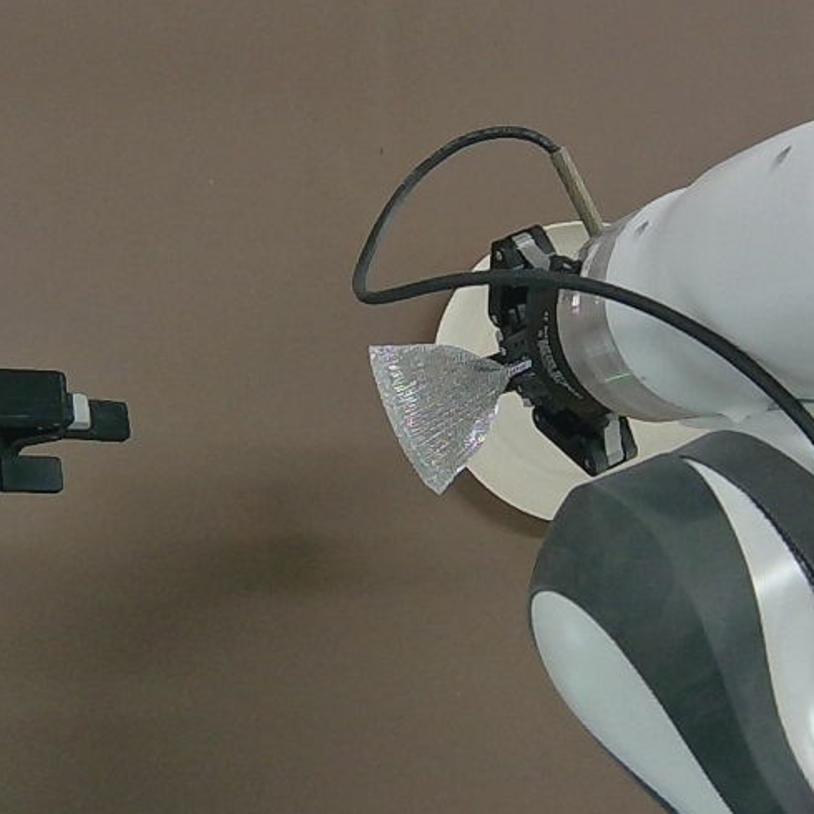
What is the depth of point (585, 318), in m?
0.450
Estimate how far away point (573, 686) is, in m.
0.361
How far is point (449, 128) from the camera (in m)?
0.890
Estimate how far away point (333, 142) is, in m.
0.882
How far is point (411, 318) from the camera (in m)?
0.866
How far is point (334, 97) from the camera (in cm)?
88.6
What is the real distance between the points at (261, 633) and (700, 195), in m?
0.556
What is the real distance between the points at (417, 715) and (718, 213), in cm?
56.6
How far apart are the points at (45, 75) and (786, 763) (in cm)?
76.5
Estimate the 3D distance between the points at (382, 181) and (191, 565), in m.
0.324
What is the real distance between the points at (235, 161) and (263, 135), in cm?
3.0
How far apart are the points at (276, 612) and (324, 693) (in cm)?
6.9
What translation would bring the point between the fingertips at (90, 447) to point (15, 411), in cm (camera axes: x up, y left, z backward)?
2.3, 1.3, 9.9
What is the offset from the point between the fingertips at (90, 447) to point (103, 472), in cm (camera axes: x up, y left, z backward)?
-2.7, 3.6, -18.8
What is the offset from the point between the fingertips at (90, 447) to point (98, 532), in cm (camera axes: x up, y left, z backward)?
-7.1, 3.9, -18.5
